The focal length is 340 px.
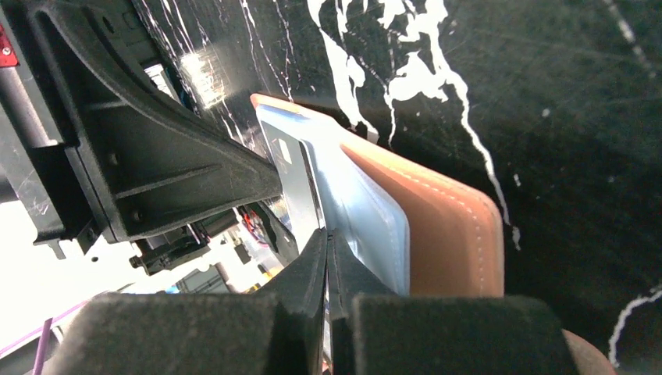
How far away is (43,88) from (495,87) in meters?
0.150

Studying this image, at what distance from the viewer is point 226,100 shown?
0.827ft

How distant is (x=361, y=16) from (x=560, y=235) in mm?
69

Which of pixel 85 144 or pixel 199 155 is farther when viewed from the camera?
pixel 199 155

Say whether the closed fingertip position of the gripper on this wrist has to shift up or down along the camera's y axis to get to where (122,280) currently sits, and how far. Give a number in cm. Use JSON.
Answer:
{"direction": "down", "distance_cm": 8.4}

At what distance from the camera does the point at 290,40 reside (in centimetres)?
12.2

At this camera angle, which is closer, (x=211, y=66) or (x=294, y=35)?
(x=294, y=35)

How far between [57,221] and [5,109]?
0.045 metres

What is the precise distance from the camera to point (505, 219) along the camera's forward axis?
3.15 inches

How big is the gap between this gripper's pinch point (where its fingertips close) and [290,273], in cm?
5.7

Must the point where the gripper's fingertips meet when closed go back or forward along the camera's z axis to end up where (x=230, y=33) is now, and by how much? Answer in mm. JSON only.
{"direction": "forward", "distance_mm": 21}

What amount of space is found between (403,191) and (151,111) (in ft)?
0.377

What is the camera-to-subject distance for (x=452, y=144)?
0.269 feet

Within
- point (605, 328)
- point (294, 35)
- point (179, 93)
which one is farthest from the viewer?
point (179, 93)

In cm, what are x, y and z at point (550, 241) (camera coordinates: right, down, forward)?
(4.7, 1.1, 7.2)

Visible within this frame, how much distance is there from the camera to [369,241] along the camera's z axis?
116mm

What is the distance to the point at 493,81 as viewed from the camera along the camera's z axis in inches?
2.53

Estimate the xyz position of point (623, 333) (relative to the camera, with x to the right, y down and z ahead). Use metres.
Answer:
(0.060, 0.029, 0.069)

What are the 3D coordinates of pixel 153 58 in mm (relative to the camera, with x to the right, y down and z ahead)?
(-215, -159, 404)

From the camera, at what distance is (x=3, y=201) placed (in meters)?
0.145

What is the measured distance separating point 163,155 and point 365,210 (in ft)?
0.350

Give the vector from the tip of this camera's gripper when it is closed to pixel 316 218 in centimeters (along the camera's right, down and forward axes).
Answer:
(-0.5, -0.6, 1.0)

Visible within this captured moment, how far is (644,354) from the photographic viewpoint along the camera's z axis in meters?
0.068

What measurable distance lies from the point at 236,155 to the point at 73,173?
6.9 cm

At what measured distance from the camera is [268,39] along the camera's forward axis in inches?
5.38

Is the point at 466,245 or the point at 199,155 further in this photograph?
the point at 199,155

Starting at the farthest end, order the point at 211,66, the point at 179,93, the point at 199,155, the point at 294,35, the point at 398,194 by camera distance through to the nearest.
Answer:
the point at 179,93 → the point at 211,66 → the point at 199,155 → the point at 294,35 → the point at 398,194
